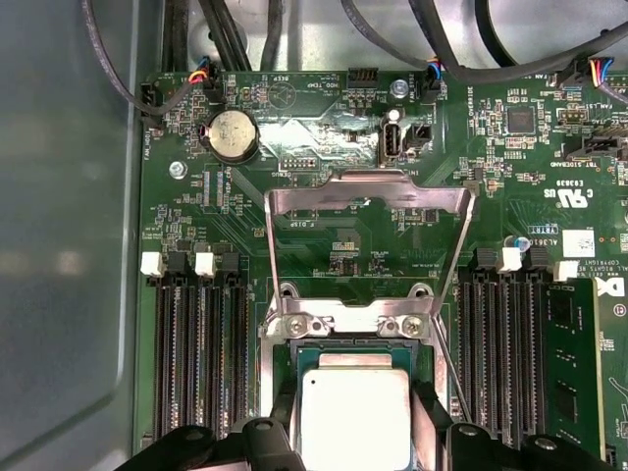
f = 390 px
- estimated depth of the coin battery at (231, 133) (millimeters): 161
